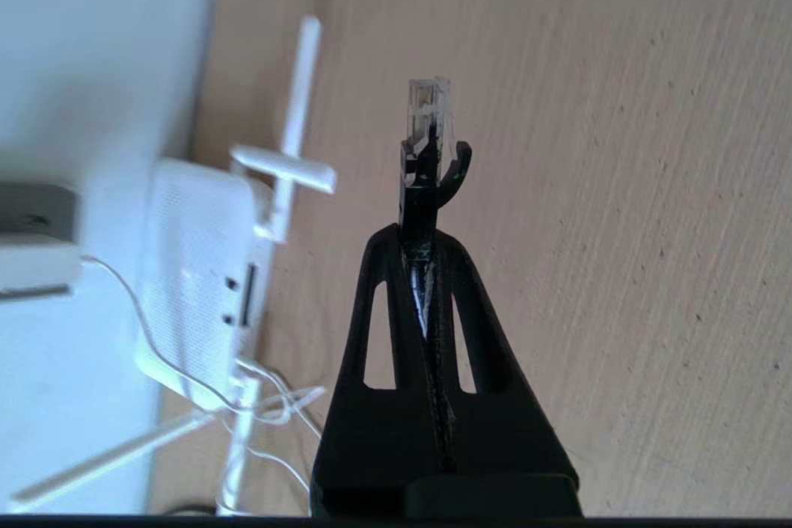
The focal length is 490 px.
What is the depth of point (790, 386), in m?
0.251
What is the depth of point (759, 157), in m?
0.247
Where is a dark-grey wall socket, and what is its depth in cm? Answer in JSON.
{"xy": [5, 206], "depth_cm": 32.3}
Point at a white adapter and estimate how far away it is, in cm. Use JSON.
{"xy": [16, 262], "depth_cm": 30.6}
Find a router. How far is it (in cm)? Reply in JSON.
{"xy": [188, 310], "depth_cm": 40.6}
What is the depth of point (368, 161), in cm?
35.0
